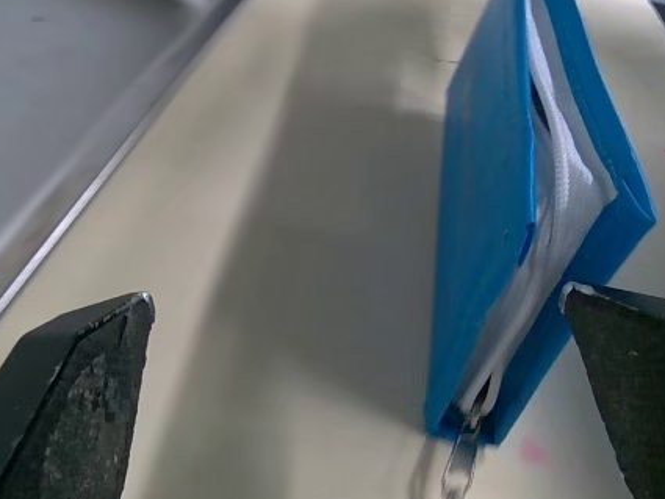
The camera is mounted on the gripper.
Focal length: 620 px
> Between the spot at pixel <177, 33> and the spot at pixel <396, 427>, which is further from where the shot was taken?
The farther one is the spot at pixel <177, 33>.
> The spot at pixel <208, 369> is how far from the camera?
The camera is 16.4 centimetres from the spot at pixel <208, 369>.
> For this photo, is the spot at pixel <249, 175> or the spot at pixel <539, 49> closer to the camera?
The spot at pixel <539, 49> sits closer.
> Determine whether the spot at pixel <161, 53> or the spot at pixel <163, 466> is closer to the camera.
It looks like the spot at pixel <163, 466> is nearer.
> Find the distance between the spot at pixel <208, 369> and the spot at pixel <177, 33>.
Straight line: 20.0 centimetres.
